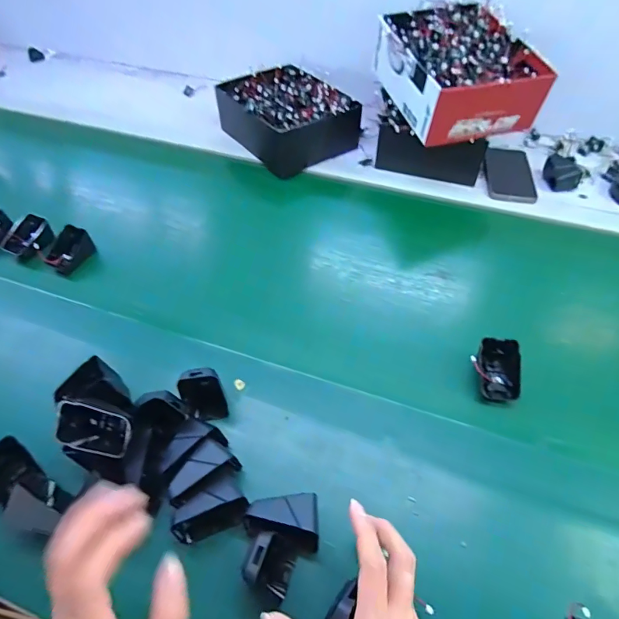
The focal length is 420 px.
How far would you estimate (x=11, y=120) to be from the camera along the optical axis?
108.8cm

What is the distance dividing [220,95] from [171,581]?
2.600 ft

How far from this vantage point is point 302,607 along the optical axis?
0.36 m

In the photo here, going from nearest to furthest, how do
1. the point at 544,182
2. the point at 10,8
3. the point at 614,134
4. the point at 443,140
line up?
1. the point at 443,140
2. the point at 544,182
3. the point at 614,134
4. the point at 10,8

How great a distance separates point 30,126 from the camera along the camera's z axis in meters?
1.11

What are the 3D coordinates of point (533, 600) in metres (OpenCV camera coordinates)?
(0.198, 0.257, 0.369)

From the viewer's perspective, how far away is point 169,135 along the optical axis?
3.384 feet

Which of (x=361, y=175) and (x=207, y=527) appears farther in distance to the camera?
(x=361, y=175)

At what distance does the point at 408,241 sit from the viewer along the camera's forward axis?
0.94m

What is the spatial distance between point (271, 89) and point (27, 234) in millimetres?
512

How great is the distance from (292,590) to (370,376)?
1.970 feet

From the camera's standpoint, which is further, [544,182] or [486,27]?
[544,182]

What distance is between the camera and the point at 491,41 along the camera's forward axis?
0.66m

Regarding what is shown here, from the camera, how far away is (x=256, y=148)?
0.78m

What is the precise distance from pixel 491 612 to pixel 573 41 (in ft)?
3.14

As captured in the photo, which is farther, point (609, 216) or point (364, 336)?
point (364, 336)

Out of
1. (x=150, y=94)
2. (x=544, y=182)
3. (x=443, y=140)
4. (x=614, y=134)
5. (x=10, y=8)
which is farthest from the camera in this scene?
(x=10, y=8)

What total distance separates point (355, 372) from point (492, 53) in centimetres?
63.9

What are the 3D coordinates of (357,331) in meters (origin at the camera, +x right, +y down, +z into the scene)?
(0.108, 0.050, 0.935)

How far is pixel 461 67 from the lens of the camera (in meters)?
0.61

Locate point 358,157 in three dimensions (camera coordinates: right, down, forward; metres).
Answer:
(0.090, -0.280, 0.769)

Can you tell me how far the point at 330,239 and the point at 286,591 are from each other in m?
0.70

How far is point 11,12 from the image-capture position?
4.026 ft
